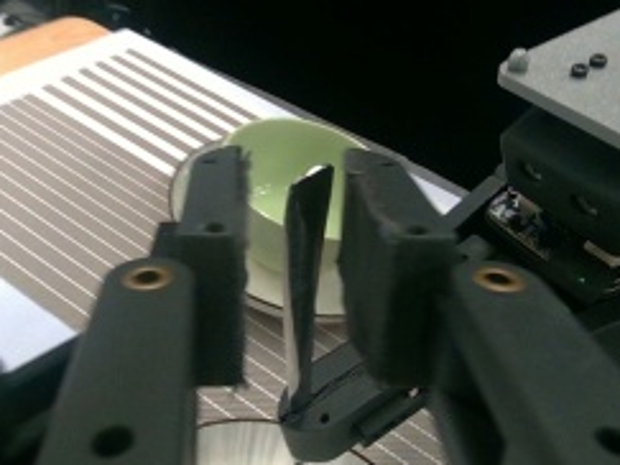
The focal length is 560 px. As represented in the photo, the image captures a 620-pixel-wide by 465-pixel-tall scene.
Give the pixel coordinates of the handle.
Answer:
(307,269)

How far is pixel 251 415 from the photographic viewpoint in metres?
0.311

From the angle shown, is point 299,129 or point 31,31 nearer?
point 299,129

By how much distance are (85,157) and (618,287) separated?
36.8 cm

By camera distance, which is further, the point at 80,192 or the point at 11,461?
the point at 80,192

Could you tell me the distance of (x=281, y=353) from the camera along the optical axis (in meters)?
0.343

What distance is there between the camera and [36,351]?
11.59 inches

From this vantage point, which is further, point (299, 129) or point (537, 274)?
point (299, 129)

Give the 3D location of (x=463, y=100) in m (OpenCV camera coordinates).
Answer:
(0.311, -0.272, 1.159)

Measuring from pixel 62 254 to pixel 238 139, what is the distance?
13.8 cm

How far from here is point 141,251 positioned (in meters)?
0.367

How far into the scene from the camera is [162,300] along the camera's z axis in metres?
0.071

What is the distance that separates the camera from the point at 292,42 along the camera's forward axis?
1.324m

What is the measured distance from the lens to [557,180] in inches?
6.32

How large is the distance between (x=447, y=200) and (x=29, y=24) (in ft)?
5.538

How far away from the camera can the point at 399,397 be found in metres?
0.168

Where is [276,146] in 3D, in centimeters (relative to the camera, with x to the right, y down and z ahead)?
(-2.5, -6.3, 40.2)

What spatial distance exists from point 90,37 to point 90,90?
14.2 centimetres
